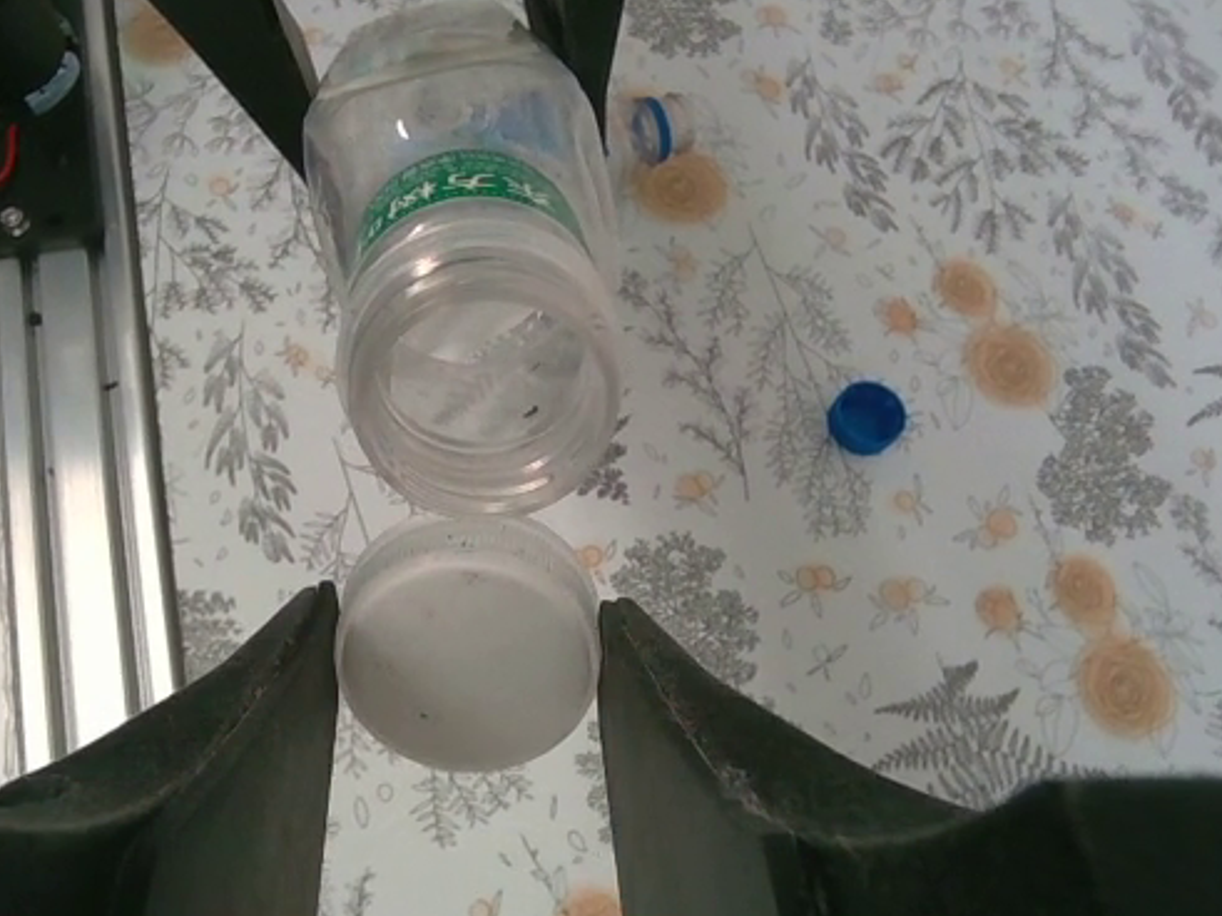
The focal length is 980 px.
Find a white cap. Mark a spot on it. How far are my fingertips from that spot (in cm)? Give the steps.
Where the fingertips would meet: pixel (471, 617), depth ≈ 14.9 cm
White cap: pixel (466, 668), depth ≈ 14.2 cm
Ahead = object depth - fingertip depth = 14.2 - 14.9 = -0.7 cm
Right of the fingertips ≈ -0.1 cm
Down from the fingertips ≈ 0.6 cm
Total distance = √(ahead² + right² + down²) = √((-0.7)² + (-0.1)² + 0.6²) = 0.9 cm
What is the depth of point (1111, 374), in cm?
44.6
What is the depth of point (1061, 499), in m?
0.42
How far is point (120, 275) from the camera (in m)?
0.44
